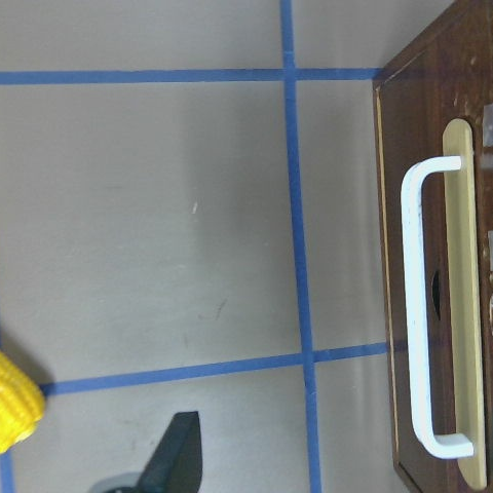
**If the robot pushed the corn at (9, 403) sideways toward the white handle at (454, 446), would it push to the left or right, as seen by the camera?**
right

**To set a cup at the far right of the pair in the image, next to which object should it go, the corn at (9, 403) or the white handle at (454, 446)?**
the white handle

